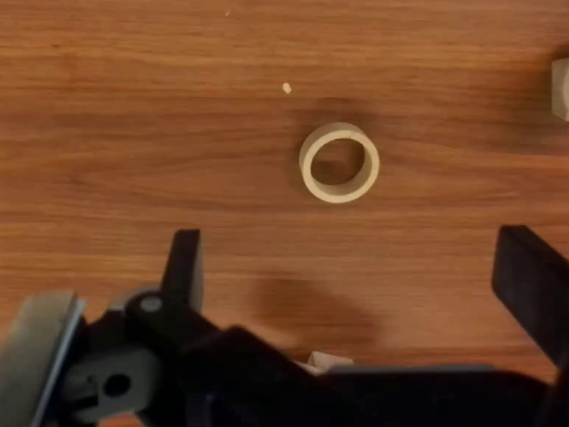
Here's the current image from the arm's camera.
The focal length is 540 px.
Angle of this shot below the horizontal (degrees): 64°
